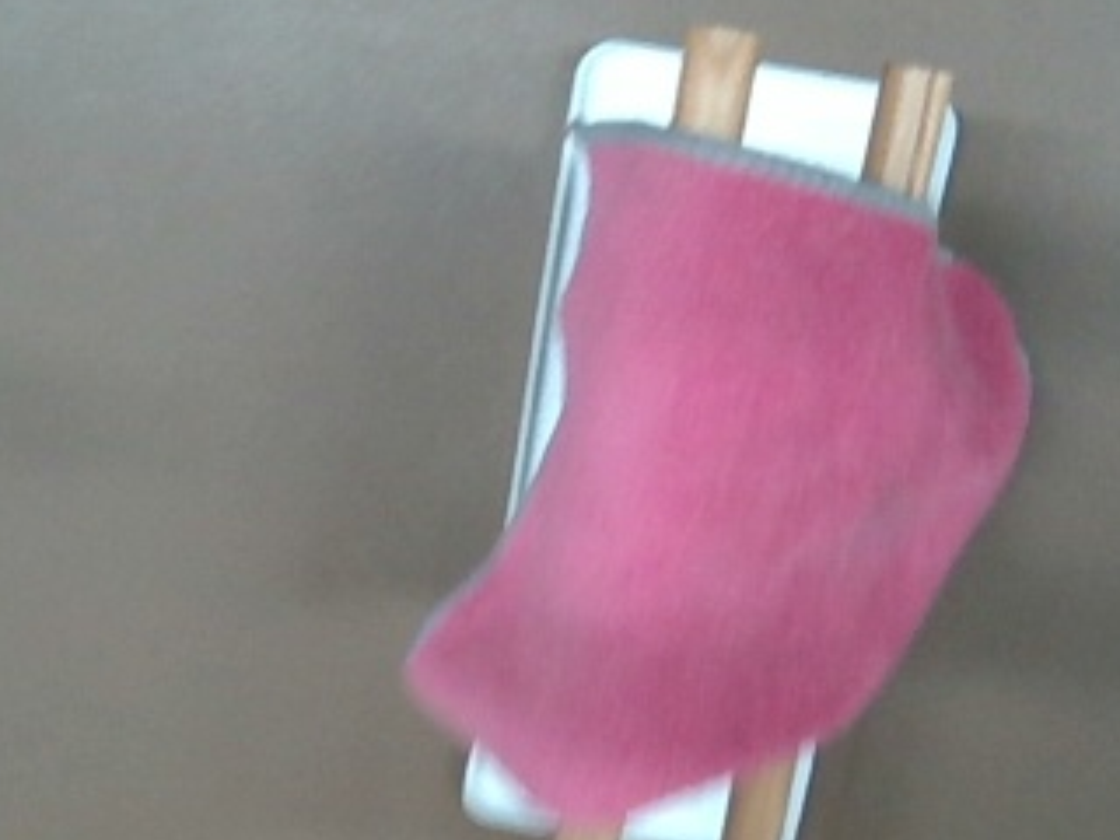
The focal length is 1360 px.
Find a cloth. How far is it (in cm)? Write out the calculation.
Pixel: (792, 428)
Edges: (631, 811), (834, 178)
Apparent size = sqrt((834 - 631)**2 + (811 - 178)**2) = 665 px
Real size ~ 14.0 cm
Distance from the camera = focal length * real size / apparent size = 1360 * 14.0 / 665 = 28.6 cm
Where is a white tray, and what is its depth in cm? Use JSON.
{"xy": [806, 113], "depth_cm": 37.3}
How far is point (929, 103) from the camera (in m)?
0.28
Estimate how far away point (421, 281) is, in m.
0.40
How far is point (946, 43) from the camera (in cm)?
37.6
